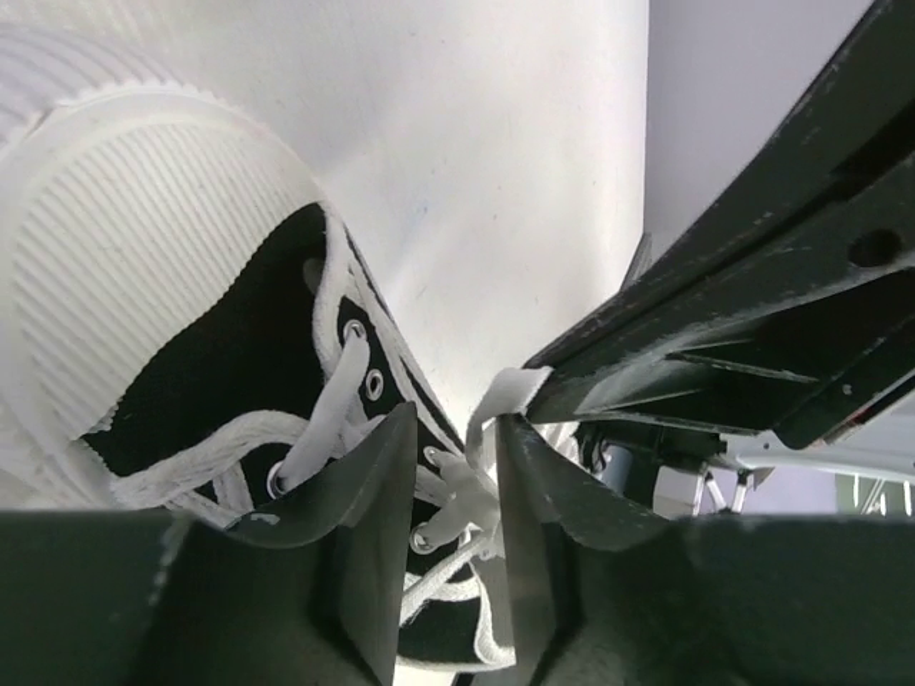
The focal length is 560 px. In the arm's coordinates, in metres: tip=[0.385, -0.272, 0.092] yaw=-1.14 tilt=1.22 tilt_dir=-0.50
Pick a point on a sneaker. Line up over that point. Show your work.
Sneaker: pixel (202, 343)
Going straight down, the gripper lands at: (454, 416)
Gap right in the picture ≈ -0.050 m
Gap up in the picture ≈ 0.030 m
Picture right, in the arm's axes = (cos(yaw), sin(yaw)) = (cos(-1.14), sin(-1.14)) = (0.418, -0.909)
Picture up, in the arm's axes = (-sin(yaw), cos(yaw)) = (0.909, 0.418)
Move = gap right × picture right + gap up × picture up = -0.050 × (0.418, -0.909) + 0.030 × (0.909, 0.418) = (0.006, 0.058) m
New position = tip + move = (0.385, -0.272) + (0.006, 0.058) = (0.391, -0.214) m
Distance to move = √(0.006² + 0.058²) = 0.058 m
Already lined up (within 0.02 m)? 0.058 ≥ 0.02, so no
